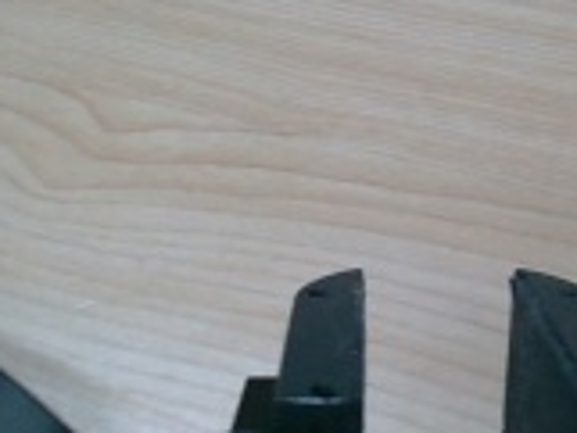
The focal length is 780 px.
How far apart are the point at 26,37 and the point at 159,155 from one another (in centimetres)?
9.2

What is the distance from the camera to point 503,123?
8.17 inches

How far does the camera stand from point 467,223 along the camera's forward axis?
18.7 centimetres

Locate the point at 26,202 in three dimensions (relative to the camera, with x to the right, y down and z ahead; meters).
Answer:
(-0.073, -0.003, 0.230)

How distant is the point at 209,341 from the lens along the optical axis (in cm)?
18.2

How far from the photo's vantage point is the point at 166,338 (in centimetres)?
18.6

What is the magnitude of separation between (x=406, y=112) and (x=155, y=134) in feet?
0.243

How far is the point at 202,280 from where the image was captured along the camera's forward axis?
0.195 m

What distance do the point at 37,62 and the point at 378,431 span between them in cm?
18.4

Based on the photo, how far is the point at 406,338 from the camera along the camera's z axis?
0.558ft

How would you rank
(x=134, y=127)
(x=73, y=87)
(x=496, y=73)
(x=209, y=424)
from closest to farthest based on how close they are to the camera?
(x=209, y=424) → (x=496, y=73) → (x=134, y=127) → (x=73, y=87)

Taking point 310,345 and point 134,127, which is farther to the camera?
point 134,127

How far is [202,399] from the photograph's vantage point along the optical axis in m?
0.172

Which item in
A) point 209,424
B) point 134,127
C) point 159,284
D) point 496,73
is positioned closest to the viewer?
point 209,424

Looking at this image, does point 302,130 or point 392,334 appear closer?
point 392,334

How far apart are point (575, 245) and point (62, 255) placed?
131 mm

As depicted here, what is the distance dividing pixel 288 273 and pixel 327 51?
0.281 feet

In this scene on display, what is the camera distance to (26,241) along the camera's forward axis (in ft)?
0.718

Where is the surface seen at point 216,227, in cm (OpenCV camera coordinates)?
(-1.8, 0.3, 20.6)

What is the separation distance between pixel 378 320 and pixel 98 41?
0.156 meters

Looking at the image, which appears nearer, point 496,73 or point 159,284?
point 159,284

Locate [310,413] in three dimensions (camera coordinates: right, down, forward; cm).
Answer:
(0.2, 1.9, 7.3)

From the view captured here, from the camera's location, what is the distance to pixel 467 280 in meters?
0.176
